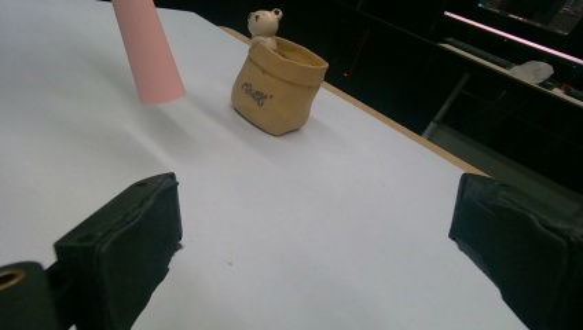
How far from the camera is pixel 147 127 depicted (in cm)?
24.7

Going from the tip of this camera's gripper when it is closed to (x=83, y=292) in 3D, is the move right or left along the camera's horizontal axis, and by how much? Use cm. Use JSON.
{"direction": "left", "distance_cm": 4.7}

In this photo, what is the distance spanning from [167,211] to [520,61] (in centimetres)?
169.0

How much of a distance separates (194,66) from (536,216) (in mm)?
391

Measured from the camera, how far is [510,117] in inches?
57.36

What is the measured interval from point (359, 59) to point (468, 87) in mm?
615

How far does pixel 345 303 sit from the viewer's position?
0.17 metres

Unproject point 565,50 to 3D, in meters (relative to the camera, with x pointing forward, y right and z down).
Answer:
(1.229, 1.136, -0.474)

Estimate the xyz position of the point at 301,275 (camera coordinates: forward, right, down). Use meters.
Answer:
(0.177, 0.007, 0.066)

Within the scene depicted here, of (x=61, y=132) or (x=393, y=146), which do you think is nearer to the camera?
(x=61, y=132)

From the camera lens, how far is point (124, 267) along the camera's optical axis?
0.06 metres

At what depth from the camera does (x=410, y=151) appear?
1.277ft

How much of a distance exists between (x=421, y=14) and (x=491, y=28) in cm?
31.0

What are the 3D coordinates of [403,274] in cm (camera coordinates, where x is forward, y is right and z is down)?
(20.5, 7.8, 7.5)

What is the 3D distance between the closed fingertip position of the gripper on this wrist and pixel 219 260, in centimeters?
8.8

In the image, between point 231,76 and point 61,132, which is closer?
point 61,132

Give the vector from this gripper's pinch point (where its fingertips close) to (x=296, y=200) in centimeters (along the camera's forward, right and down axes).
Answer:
(12.1, -0.5, 2.1)

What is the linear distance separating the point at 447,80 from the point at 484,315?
155.5 cm

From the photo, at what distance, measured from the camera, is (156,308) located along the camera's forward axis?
5.38 inches

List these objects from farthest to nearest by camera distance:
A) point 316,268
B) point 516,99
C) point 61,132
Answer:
point 516,99, point 61,132, point 316,268

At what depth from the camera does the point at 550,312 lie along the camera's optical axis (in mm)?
60

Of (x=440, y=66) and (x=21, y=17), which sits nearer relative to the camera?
(x=21, y=17)

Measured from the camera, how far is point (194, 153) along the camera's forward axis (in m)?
0.24

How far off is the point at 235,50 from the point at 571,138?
1.61 m

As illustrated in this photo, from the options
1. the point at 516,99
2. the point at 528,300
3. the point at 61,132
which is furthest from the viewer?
the point at 516,99

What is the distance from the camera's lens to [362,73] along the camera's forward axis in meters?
1.81

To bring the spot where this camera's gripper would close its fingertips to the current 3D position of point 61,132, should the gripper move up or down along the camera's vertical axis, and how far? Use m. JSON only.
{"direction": "up", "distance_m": 0.029}
